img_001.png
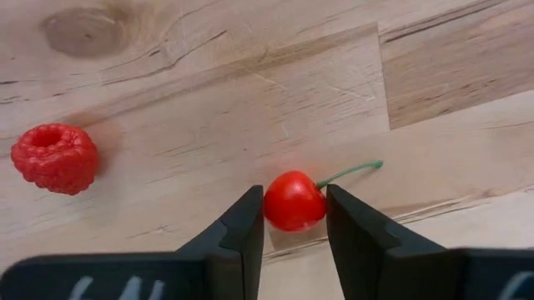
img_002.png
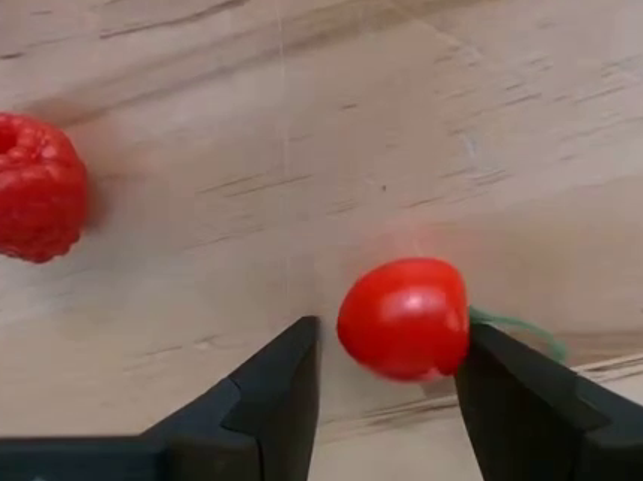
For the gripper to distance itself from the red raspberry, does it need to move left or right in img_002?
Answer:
Right.
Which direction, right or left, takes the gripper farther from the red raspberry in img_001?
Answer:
Right.
